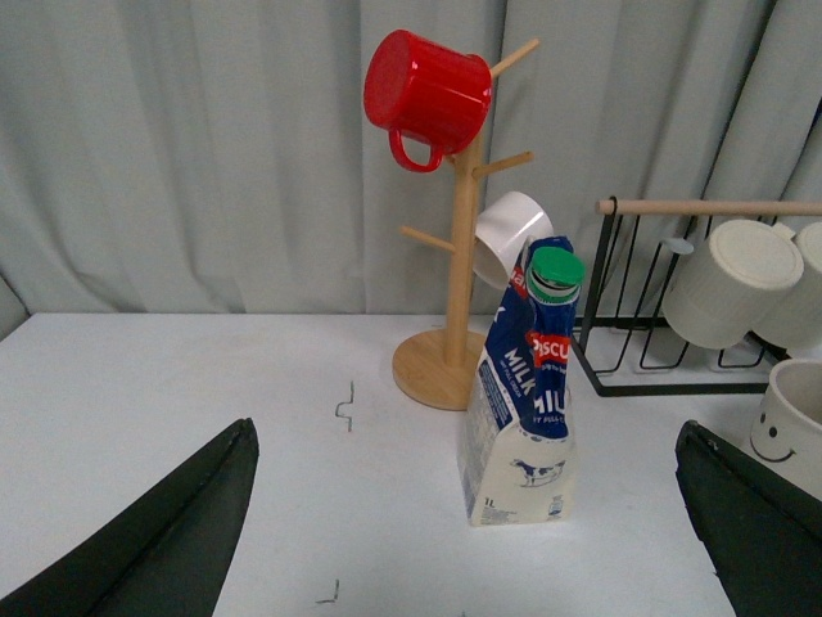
In a straight line, how far is the wooden mug tree at (434, 363) from the fingertips?
[A] 42.5 cm
[B] 70.0 cm
-> A
Is the separation between the red mug at (427, 95) and the tool tip below 51 cm?
[A] Yes
[B] No
-> A
how far do I still have to push forward to be even with the cup at (746, 266)
[A] 48.8 cm
[B] 29.8 cm
[C] 18.2 cm
-> B
For alignment with the cup at (746, 266), what lateral step should the arm take?
[A] left: 26.3 cm
[B] right: 26.3 cm
-> B
